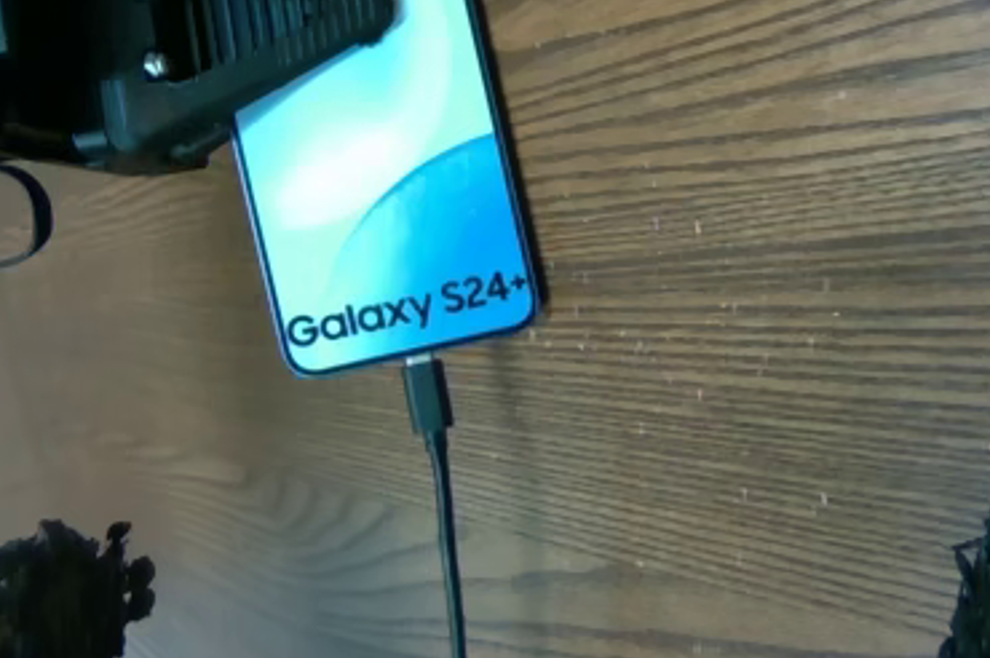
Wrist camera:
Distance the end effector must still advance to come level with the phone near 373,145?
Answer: 16.9 centimetres
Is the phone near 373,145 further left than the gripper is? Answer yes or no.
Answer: yes
